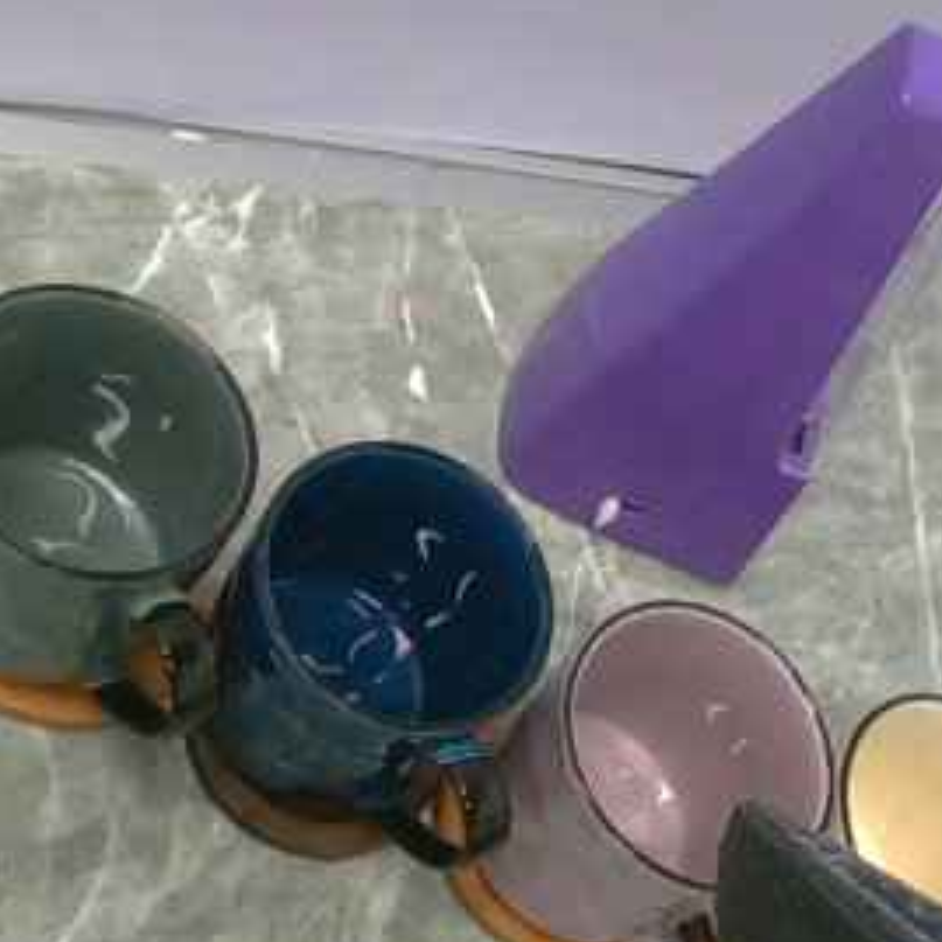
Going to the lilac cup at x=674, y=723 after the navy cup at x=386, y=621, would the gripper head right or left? right
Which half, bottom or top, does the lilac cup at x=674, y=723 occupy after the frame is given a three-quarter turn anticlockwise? bottom
